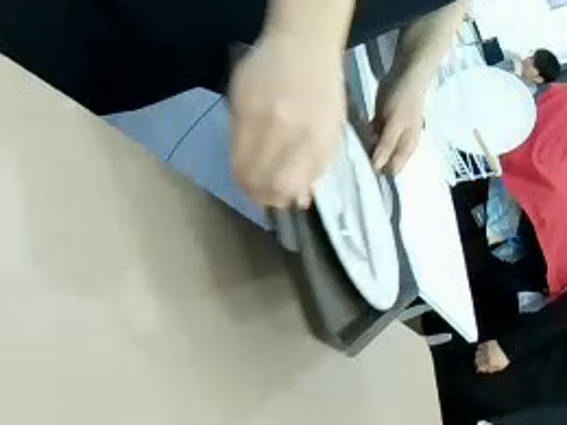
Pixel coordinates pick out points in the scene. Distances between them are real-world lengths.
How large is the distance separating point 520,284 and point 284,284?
1.485 m

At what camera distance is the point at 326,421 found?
840 millimetres

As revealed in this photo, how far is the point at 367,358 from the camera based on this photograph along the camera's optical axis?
1.022 metres

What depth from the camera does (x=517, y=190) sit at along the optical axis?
218.8 centimetres

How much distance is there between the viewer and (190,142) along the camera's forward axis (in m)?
2.542

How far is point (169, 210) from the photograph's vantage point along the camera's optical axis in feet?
2.214

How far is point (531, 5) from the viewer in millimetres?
4210

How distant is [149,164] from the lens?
67.0 cm

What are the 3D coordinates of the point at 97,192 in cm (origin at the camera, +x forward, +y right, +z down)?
(58.3, -13.9, -1.6)

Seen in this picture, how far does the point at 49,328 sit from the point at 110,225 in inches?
4.66

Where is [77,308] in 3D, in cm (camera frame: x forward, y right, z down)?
(51.9, -13.8, 6.4)

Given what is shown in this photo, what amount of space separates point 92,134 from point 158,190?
85 mm

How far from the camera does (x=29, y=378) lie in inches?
18.03

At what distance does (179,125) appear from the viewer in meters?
2.517

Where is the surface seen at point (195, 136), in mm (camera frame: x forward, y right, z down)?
(2593, -286, -253)
